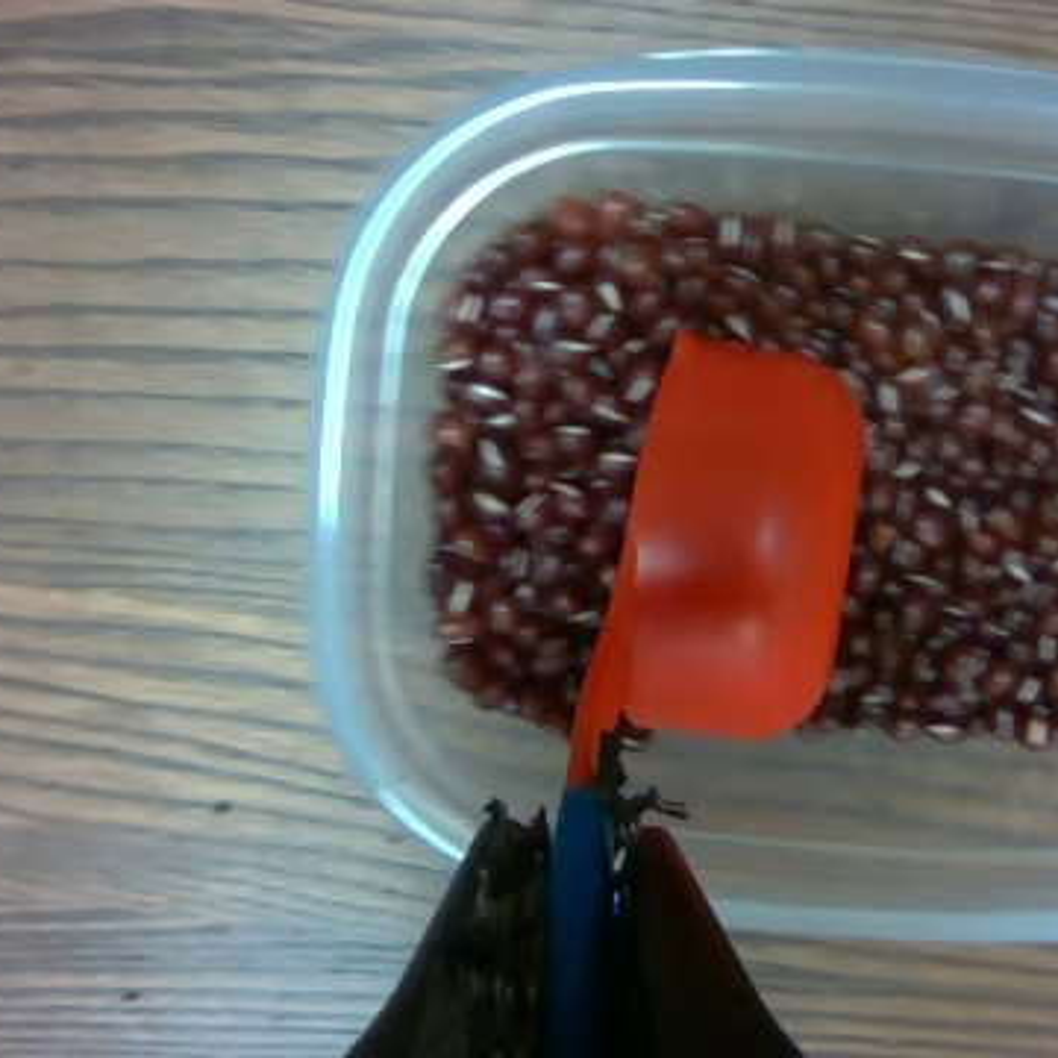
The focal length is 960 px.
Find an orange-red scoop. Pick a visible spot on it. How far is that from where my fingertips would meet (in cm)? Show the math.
Where the fingertips would meet: pixel (605, 875), depth ≈ 9.5 cm
Orange-red scoop: pixel (715, 648), depth ≈ 12.7 cm
Forward = object depth - fingertip depth = 12.7 - 9.5 = 3.2 cm
Right of the fingertips ≈ 1.5 cm
Down from the fingertips ≈ -1.9 cm
Straight-line distance = √(forward² + right² + down²) = √(3.2² + 1.5² + (-1.9)²) = 4.0 cm
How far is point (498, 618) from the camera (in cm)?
15.9
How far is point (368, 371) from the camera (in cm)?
12.6
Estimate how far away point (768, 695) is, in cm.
13.0
